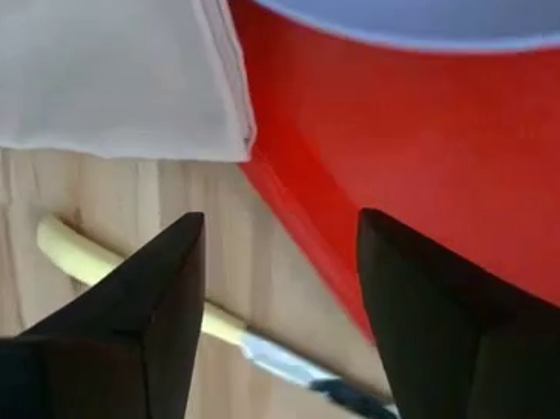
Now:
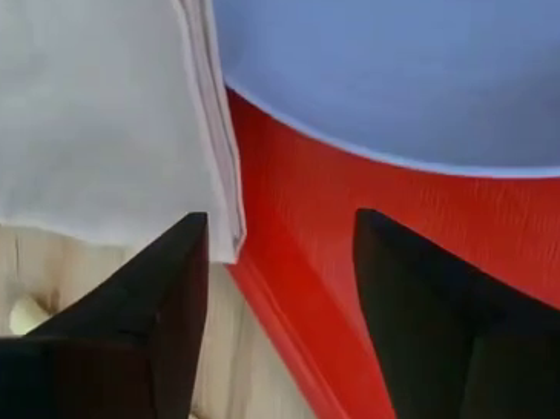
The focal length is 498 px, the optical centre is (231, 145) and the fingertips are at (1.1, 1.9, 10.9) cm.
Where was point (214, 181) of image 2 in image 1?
[220, 88]
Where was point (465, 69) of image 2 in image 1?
out of view
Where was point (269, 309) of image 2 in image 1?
[285, 207]
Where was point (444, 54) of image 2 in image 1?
out of view
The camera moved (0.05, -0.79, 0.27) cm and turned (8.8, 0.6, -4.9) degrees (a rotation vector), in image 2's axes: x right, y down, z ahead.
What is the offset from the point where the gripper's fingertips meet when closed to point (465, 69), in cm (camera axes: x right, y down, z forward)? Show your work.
In image 1: out of view, so can't triangulate
Depth ≈ 16.0 cm
Right of the camera = (x - centre x) · depth / focal length = (465 - 231) · 16.0 / 498 = 7.5 cm
Down from the camera = (y - centre y) · depth / focal length = (69 - 145) · 16.0 / 498 = -2.4 cm
Offset = (right, down, depth) - fingertips = (7.5, -2.4, 16.0) - (1.1, 1.9, 10.9) = (6.4, -4.3, 5.1) cm
Between the fingers? no
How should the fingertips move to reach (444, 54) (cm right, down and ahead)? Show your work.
In image 1: out of view, so can't triangulate
Depth ≈ 16.4 cm
Right of the camera = (x - centre x) · depth / focal length = (444 - 231) · 16.4 / 498 = 7.0 cm
Down from the camera = (y - centre y) · depth / focal length = (54 - 145) · 16.4 / 498 = -3.0 cm
Offset = (right, down, depth) - fingertips = (7.0, -3.0, 16.4) - (1.1, 1.9, 10.9) = (5.9, -4.9, 5.5) cm
Between the fingers? no
